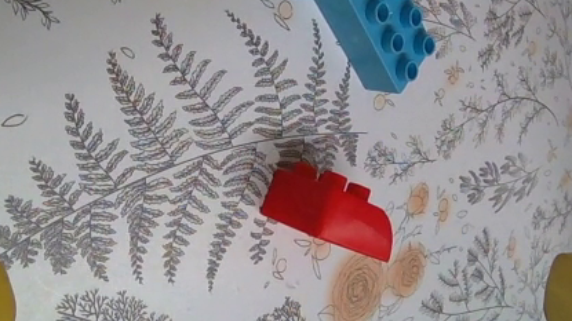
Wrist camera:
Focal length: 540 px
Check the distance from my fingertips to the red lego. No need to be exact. 4 inches
